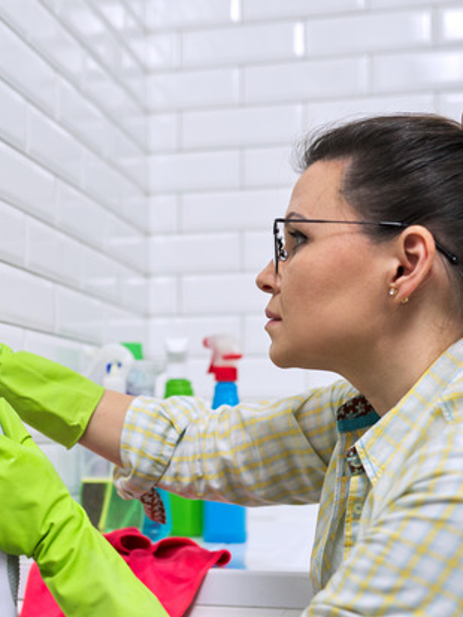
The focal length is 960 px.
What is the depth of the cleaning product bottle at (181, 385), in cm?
167.1
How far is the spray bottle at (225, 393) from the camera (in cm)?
167.6
